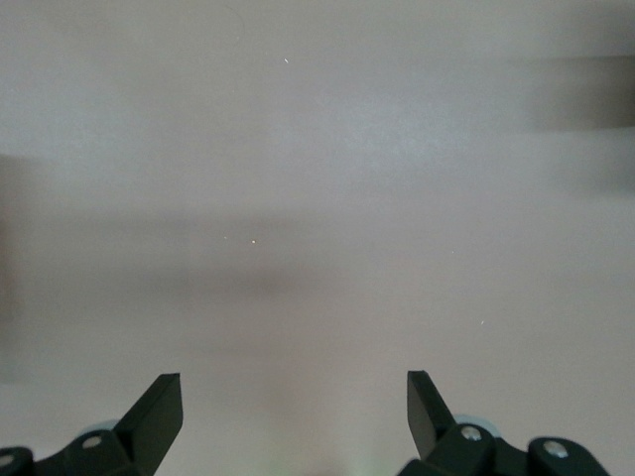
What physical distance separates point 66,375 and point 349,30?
72.9cm

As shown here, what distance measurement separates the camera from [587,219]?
581mm

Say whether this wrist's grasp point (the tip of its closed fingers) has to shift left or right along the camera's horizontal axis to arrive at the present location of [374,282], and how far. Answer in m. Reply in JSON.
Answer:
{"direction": "right", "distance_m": 0.097}

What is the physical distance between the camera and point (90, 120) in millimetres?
579

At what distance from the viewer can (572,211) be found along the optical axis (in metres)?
0.580

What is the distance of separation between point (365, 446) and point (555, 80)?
65.5cm

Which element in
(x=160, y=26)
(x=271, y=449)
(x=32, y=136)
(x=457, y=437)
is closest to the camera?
(x=457, y=437)

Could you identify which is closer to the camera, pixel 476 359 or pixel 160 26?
pixel 160 26

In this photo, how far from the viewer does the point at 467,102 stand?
0.557 metres

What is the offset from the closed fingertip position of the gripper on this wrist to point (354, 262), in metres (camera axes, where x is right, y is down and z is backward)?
(0.065, -0.024, -0.442)

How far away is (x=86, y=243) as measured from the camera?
61.5 cm

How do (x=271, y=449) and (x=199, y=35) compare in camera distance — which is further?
(x=271, y=449)

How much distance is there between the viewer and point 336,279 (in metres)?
0.612

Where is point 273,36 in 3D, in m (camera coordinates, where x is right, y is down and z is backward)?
(-0.067, -0.293, -0.549)

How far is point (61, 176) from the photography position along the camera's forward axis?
0.596 metres

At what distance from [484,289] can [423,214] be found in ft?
0.514

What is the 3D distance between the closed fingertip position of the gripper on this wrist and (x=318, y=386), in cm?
51.9

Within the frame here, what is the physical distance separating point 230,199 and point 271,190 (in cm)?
6.5

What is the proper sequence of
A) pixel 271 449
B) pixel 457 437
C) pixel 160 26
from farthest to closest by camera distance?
pixel 271 449 > pixel 160 26 > pixel 457 437

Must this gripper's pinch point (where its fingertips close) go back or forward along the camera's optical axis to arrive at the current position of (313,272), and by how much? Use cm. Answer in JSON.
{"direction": "forward", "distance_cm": 44.7}

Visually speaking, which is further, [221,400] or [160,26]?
[221,400]

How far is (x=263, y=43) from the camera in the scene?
1.807 feet

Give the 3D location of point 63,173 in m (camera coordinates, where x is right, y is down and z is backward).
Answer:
(-0.402, -0.104, -0.595)

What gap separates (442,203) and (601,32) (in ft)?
1.044

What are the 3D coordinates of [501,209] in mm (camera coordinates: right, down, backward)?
(277, -46, -583)

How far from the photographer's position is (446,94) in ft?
1.823

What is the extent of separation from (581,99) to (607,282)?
0.931 feet
